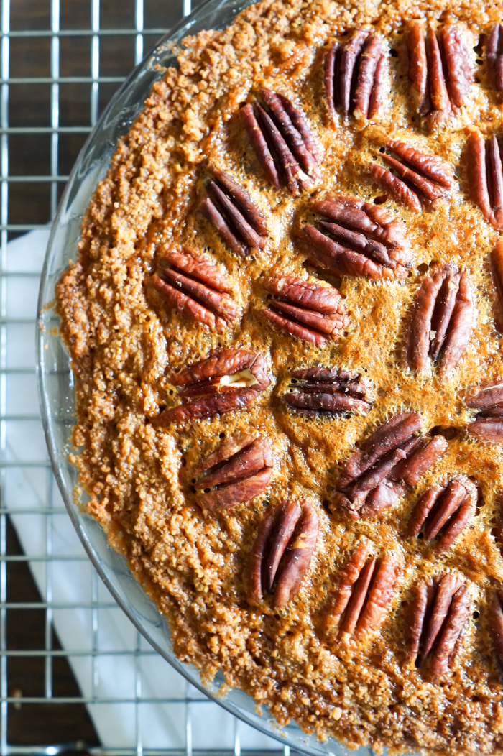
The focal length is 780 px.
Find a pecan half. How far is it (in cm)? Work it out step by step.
Location: (218, 386)
Endpoints: (154, 419), (264, 361)
Size in pixels = sqrt((264 - 154)^2 + (419 - 361)^2) = 124 px
Physical size: about 3.6 cm
Depth = focal length * physical size / size in pixels = 780 * 3.6 / 124 = 22.6 cm
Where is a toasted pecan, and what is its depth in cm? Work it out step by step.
Location: (441, 321)
Endpoints: (422, 369), (453, 266)
Size in pixels = sqrt((453 - 422)^2 + (369 - 266)^2) = 108 px
Physical size: about 3.0 cm
Depth = focal length * physical size / size in pixels = 780 * 3.0 / 108 = 21.7 cm
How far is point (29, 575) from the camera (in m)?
0.300
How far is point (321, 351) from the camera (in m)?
0.226
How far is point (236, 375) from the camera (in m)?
0.228
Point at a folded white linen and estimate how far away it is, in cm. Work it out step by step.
Location: (77, 581)
Endpoints: (10, 244), (157, 747)
Size in pixels = sqrt((157 - 10)^2 + (747 - 244)^2) = 524 px
Physical size: about 19.5 cm
Depth = focal length * physical size / size in pixels = 780 * 19.5 / 524 = 29.0 cm
